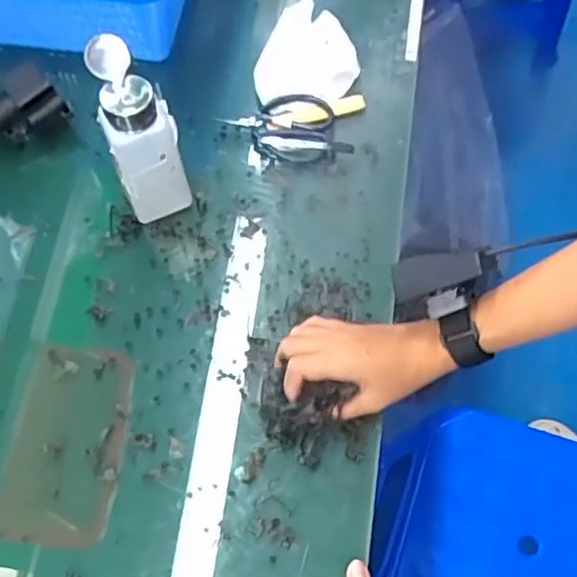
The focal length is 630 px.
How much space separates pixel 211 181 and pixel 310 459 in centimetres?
28.8

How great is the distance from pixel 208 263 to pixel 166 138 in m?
0.113

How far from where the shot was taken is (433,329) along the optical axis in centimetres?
48.7

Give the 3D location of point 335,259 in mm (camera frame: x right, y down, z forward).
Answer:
(43, -21, 591)

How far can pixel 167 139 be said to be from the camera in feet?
1.760

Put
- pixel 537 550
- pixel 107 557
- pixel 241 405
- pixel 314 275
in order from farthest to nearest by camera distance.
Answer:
pixel 537 550 → pixel 314 275 → pixel 241 405 → pixel 107 557

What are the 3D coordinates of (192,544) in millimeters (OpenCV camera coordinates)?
(-75, 204, 474)

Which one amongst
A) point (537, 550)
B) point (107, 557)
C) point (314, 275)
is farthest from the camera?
point (537, 550)

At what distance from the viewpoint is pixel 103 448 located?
507 millimetres

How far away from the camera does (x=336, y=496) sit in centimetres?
48.9

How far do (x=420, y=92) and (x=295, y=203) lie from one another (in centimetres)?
57.3

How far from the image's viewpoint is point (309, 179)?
24.71 inches

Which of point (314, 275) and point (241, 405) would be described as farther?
point (314, 275)

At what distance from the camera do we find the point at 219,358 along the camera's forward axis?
541mm

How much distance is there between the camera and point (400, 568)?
711 mm

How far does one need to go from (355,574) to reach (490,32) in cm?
138.1

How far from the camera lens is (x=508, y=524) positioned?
0.731 m

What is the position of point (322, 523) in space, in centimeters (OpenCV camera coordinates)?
(2.8, 18.9, 48.0)

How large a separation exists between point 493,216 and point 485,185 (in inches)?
2.50

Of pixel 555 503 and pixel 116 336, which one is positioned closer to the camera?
pixel 116 336

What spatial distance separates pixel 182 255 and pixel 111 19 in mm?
225

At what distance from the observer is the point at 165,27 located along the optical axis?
2.059ft

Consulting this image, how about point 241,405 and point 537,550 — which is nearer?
point 241,405
